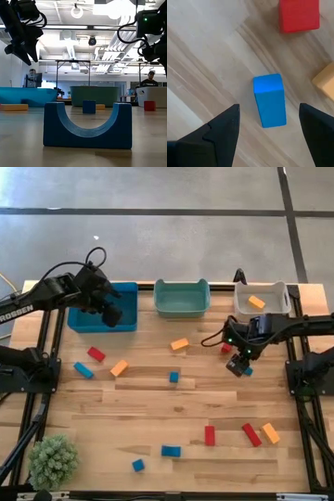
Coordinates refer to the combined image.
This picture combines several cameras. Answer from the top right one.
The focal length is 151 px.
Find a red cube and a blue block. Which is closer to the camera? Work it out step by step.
Red cube: at (299, 15), depth ~ 12.6 cm
Blue block: at (270, 99), depth ~ 15.5 cm
Depths: 12.6 < 15.5
Closer to the camera: red cube
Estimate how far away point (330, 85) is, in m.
0.139
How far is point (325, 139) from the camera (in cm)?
7.2
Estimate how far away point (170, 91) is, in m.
0.183
